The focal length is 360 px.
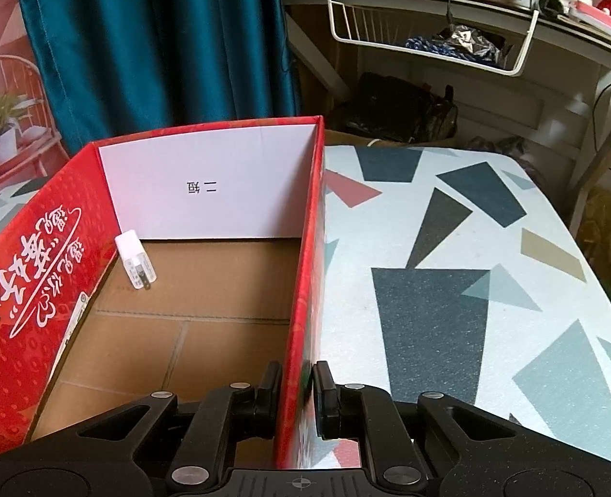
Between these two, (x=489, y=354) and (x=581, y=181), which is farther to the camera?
(x=581, y=181)

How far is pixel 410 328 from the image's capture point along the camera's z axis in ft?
0.902

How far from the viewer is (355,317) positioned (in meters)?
0.288

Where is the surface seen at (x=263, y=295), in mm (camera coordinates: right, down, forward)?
(-35, 39, 301)

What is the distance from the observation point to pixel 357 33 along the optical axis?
22.17 inches

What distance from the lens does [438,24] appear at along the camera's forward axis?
52.8cm

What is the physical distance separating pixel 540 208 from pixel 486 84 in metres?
0.700

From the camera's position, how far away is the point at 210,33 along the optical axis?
18.37 inches

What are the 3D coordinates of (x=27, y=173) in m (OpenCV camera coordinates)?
(-0.848, -0.257, 0.850)

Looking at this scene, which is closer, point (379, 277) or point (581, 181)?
point (379, 277)

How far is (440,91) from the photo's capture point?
99.7 cm

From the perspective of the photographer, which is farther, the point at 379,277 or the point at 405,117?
the point at 405,117

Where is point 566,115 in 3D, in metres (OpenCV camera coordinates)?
(0.746, -0.404, 0.783)

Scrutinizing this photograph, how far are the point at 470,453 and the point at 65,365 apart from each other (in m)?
0.310

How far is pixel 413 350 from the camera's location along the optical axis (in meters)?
0.259

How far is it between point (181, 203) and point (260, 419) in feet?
0.913

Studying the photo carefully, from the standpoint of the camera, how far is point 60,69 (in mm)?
428

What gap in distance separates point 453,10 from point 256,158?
41.6 cm

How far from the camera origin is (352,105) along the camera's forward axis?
0.903 m

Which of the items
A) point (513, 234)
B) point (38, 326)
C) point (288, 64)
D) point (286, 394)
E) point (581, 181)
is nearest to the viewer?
point (286, 394)

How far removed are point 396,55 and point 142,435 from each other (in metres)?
1.208

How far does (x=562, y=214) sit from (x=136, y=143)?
1085mm

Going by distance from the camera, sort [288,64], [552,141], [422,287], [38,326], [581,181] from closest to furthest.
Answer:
[38,326], [422,287], [288,64], [581,181], [552,141]
